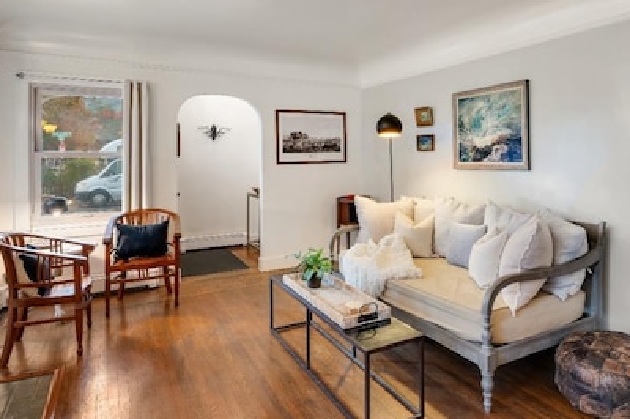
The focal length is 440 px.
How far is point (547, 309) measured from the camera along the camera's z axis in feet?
8.48

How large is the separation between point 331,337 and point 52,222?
3112 mm

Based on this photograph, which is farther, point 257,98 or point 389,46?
point 257,98

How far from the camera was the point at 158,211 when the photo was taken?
15.3ft

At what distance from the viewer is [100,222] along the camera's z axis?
4843 mm

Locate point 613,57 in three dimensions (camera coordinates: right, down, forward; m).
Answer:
(1.97, -1.00, 2.56)

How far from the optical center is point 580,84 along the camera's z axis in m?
2.79

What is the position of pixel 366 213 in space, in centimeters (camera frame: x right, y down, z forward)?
(52, 2, 425)

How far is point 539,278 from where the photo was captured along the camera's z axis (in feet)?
8.23

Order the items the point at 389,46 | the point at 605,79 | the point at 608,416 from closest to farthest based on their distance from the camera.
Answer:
the point at 608,416 → the point at 605,79 → the point at 389,46

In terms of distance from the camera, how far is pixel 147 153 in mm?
4747

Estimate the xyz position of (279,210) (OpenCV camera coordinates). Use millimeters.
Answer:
(-381, -15, 5452)

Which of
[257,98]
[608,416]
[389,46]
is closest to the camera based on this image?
[608,416]

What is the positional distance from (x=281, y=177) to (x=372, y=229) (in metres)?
1.66

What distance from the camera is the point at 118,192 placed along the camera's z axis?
4946 millimetres

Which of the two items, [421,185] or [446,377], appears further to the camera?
[421,185]

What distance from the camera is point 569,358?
93.2 inches

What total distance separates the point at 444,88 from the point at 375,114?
53.0 inches

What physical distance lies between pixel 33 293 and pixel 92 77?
201cm

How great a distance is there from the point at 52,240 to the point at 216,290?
1.49 meters

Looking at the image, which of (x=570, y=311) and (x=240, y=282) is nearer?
(x=570, y=311)

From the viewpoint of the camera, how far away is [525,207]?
3.36 m

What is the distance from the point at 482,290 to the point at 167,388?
79.3 inches
